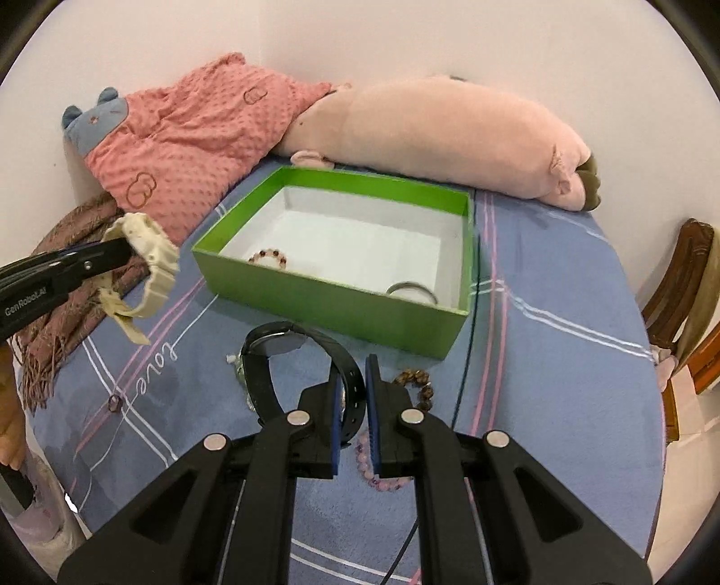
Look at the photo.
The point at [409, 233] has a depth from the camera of 38cm.
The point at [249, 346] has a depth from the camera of 13cm.
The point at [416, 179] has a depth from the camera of 50cm.
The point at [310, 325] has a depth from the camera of 28cm.
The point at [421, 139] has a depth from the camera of 43cm.
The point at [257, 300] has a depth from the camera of 28cm.
